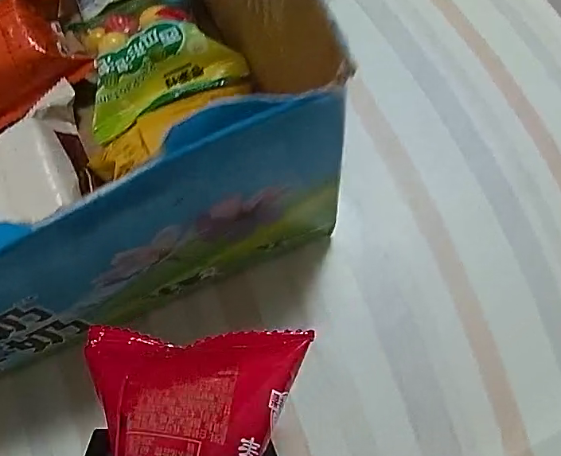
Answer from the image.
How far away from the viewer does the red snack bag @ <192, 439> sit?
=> 3.6 in
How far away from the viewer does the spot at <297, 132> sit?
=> 4.6 in
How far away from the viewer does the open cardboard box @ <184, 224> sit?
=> 5.3 in
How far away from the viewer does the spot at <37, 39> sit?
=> 8.2 in
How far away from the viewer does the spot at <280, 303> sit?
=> 7.8 in
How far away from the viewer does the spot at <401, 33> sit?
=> 9.6 in
